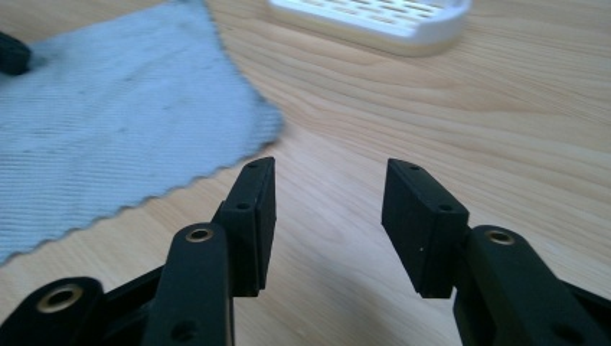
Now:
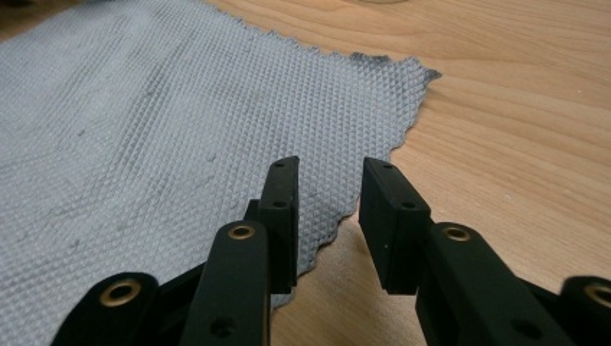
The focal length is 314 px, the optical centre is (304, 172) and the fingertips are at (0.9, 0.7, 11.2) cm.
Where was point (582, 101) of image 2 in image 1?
out of view
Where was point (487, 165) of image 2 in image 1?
[528, 215]
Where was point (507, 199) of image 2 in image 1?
[551, 249]
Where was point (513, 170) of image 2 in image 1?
[555, 221]
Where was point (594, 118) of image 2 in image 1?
out of view
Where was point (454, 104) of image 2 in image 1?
[491, 155]
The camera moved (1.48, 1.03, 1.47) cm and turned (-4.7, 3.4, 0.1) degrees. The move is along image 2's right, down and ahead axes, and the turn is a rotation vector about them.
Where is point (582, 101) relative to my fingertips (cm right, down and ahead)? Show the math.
In image 1: out of view, so can't triangulate
Depth ≈ 14.5 cm
Right of the camera ≈ 13.0 cm
Down from the camera ≈ -3.3 cm
From the fingertips = (right, down, depth) - fingertips = (13.0, -3.3, 14.5) - (0.9, 0.7, 11.2) = (12.1, -4.0, 3.3) cm
Would the fingertips close on that exact spot? no
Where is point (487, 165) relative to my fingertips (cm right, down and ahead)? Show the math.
In image 1: (528, 215)
Lens distortion: small
With the camera's turn undone = (528, 215) rotated by (4.7, -3.4, -0.1) degrees = (500, 187)
Parallax in y = 187 - 165 = 22 px
Pixels from centre = 187 - 172 = 15 px
Depth = (focal length · move down - pixels from centre · move ahead) / parallax = (314 · 1.03 - 15 · 1.47) / 22 = (323.42 - 22.05) / 22 = 301.37 / 22 = 13.7 cm
Right of the camera = (x - centre x) · depth / focal length = (487 - 304) · 13.7 / 314 = 8.0 cm
Down from the camera = (y - centre y) · depth / focal length = (165 - 172) · 13.7 / 314 = -0.3 cm
From the fingertips = (right, down, depth) - fingertips = (8.0, -0.3, 13.7) - (0.9, 0.7, 11.2) = (7.1, -1.0, 2.5) cm
Would the fingertips close on that exact spot? no
